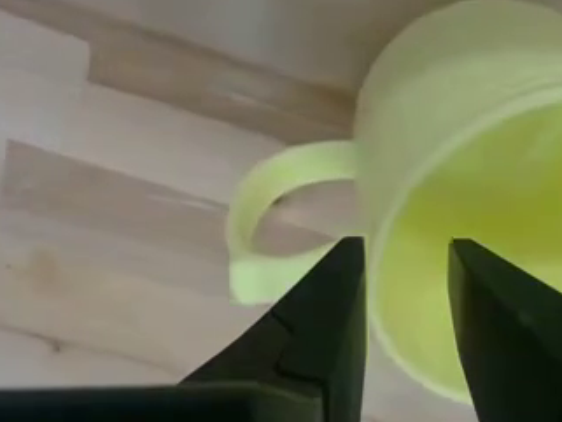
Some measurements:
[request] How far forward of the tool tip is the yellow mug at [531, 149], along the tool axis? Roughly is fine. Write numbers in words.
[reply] Nine centimetres
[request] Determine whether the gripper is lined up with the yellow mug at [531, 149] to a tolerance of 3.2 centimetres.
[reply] No
